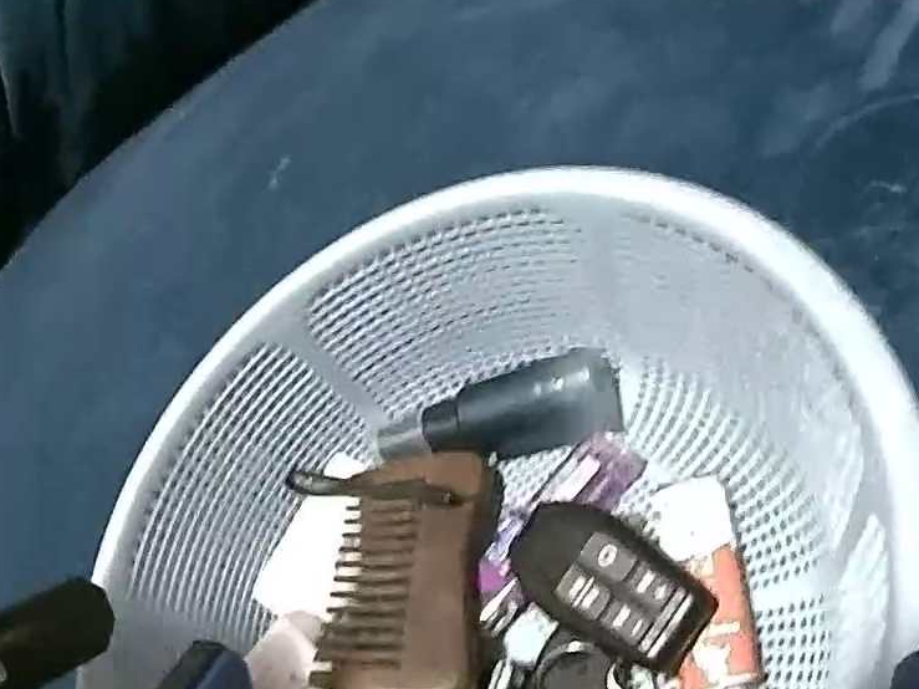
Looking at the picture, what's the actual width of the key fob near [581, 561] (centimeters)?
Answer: 3.4 centimeters
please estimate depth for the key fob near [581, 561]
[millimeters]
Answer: 222 millimeters
